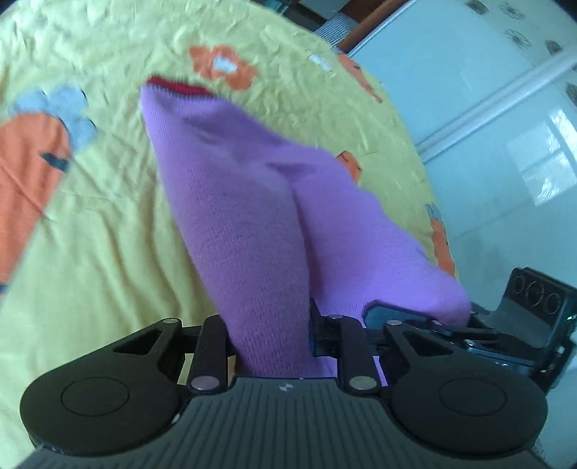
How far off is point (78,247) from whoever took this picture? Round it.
About 5 in from the camera.
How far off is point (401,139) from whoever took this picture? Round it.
About 20 in from the camera.
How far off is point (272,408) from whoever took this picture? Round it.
About 2 in from the camera.
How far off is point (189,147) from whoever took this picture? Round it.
About 6 in from the camera.
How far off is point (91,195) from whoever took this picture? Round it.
About 5 in from the camera.
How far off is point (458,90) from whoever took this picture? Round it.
About 27 in from the camera.
